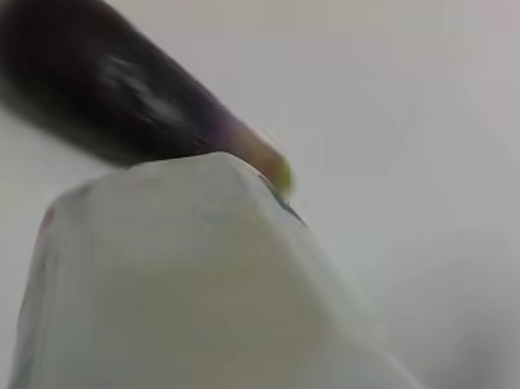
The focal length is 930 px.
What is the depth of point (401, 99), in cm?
48.5
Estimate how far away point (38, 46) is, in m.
0.34
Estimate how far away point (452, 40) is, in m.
0.50
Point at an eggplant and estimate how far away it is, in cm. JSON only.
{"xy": [67, 52], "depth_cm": 33.7}
